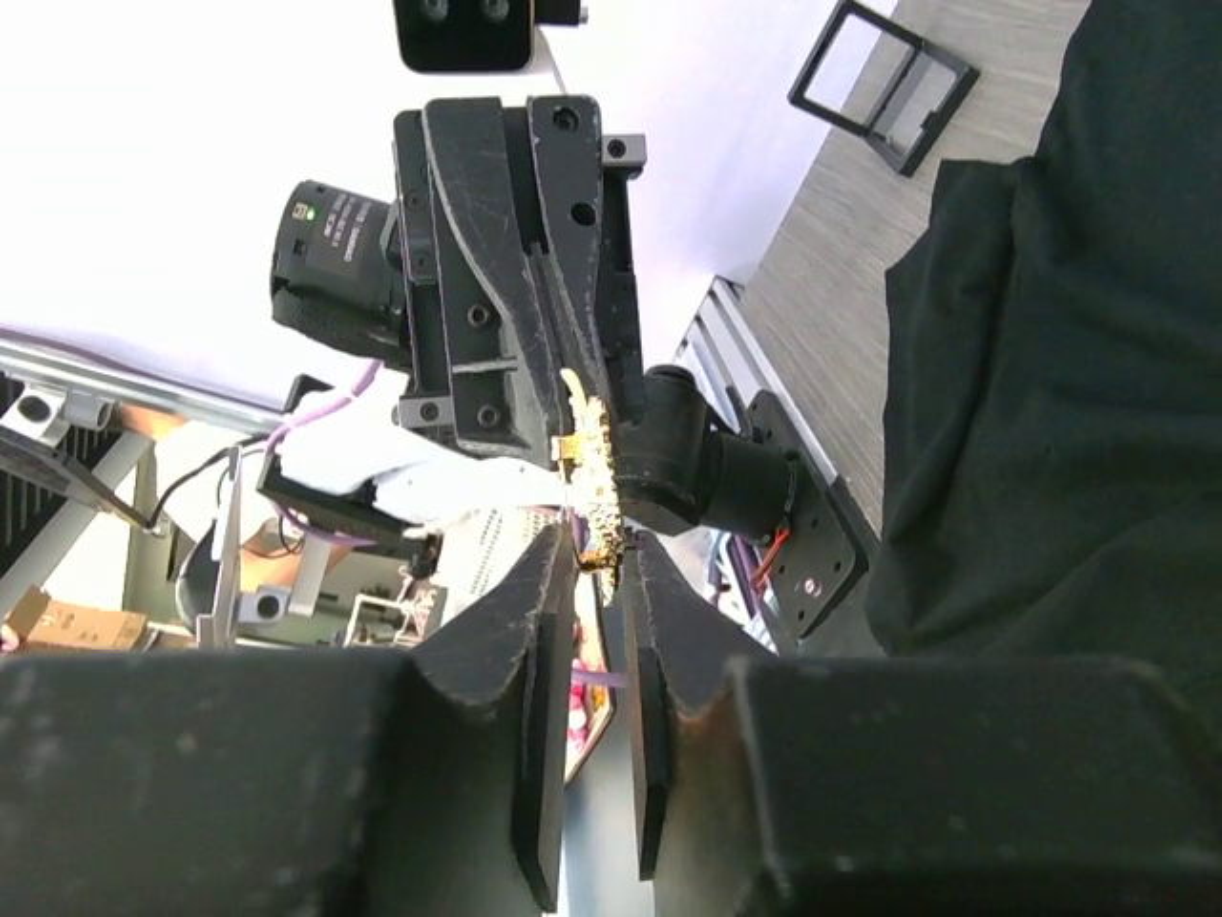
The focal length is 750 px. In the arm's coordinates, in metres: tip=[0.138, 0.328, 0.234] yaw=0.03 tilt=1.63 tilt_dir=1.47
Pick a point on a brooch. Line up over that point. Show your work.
Brooch: at (594, 488)
Spot straight below the gripper: right of the picture
Gap right in the picture ≈ 0.008 m, ignoring height (the point only appears left of the landing spot because of the viewpoint)
Gap up in the picture ≈ 0.008 m
Picture right, in the arm's axes = (cos(yaw), sin(yaw)) = (cos(0.03), sin(0.03)) = (1.000, 0.030)
Picture up, in the arm's axes = (-sin(yaw), cos(yaw)) = (-0.030, 1.000)
Move = gap right × picture right + gap up × picture up = 0.008 × (1.000, 0.030) + 0.008 × (-0.030, 1.000) = (0.008, 0.008) m
Goal = tip + move = (0.138, 0.328) + (0.008, 0.008) = (0.146, 0.336) m
Distance to move = √(0.008² + 0.008²) = 0.011 m
Lined up already (within 0.02 m)? 0.011 < 0.02, so yes
